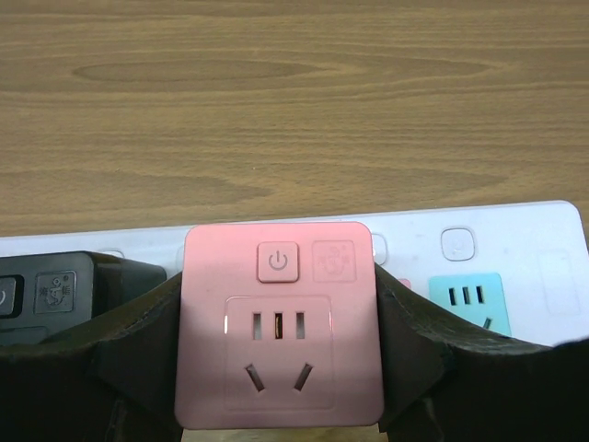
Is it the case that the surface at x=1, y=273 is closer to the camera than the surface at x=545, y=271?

Yes

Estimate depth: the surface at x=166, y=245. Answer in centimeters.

18.7cm

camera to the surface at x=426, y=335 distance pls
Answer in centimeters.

7.3cm

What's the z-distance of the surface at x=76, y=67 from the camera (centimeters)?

22.3cm

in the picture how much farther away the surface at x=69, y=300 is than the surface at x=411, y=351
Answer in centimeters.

4.2cm

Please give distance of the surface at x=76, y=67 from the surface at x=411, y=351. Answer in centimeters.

24.9cm

